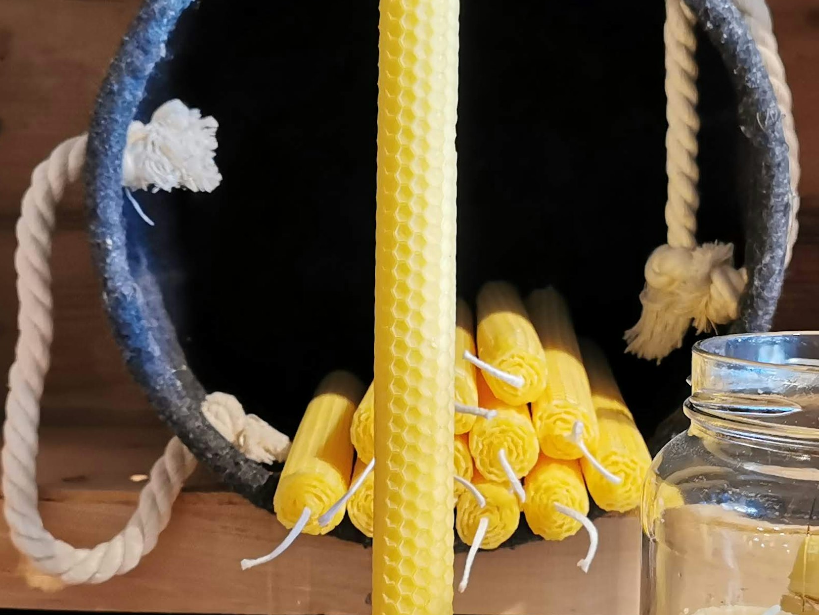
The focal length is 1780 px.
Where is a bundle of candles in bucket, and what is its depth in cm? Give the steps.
Position in the image: (497, 441)
Edge pixels: (277, 484), (626, 407)
Size in the image = √((626 − 277)² + (484 − 407)²) = 357 px
Physical size ≈ 11.3 cm
Depth = focal length × physical size ÷ size in the image = 1780 × 11.3 ÷ 357 = 56.3 cm
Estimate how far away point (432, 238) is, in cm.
45.2
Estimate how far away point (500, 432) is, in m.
0.55
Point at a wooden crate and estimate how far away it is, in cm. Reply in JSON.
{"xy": [208, 611], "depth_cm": 63.9}
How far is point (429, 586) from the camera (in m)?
0.47
